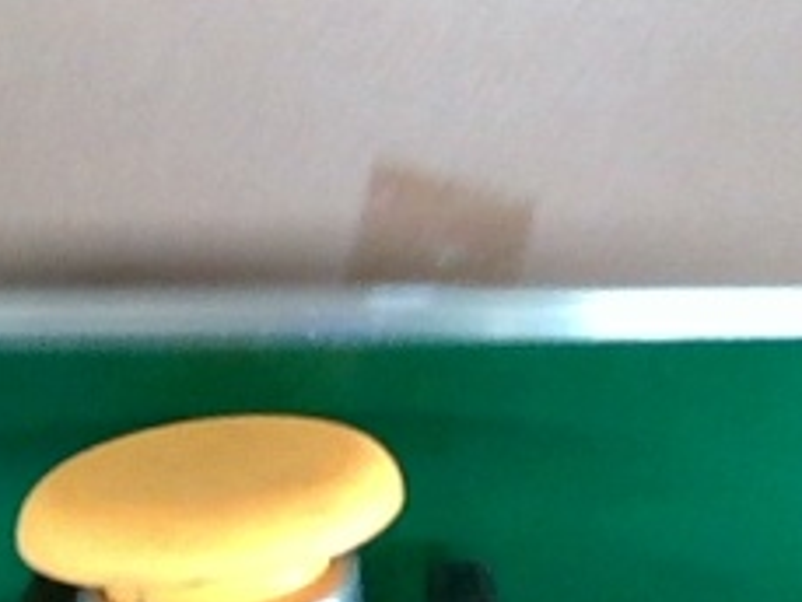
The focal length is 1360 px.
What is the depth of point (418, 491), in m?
0.168
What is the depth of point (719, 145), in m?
0.235
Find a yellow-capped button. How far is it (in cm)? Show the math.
Pixel: (211, 519)
Opposite edges: (18, 541), (402, 506)
Size in the image = √((402 - 18)² + (541 - 506)²) = 386 px
Physical size ≈ 3.9 cm
Distance from the camera = focal length × physical size / size in the image = 1360 × 3.9 / 386 = 13.7 cm
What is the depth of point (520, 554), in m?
0.168
